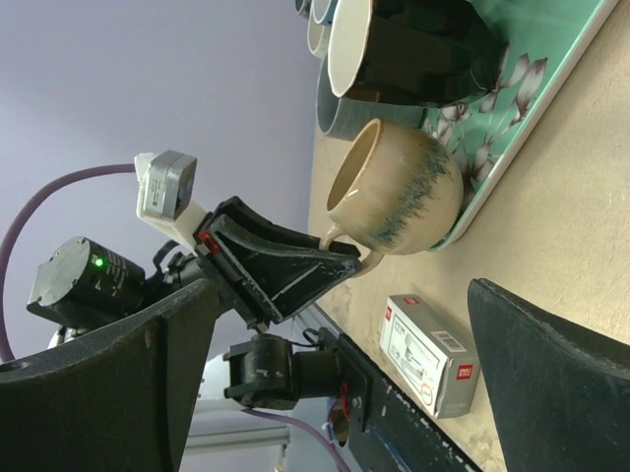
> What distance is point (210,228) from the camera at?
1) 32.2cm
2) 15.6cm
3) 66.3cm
1
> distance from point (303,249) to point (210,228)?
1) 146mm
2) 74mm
2
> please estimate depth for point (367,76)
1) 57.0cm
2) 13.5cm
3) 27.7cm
3
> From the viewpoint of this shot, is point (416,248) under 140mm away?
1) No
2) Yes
1
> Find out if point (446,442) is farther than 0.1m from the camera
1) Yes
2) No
1
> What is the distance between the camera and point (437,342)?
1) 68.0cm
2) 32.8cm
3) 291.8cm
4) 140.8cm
2
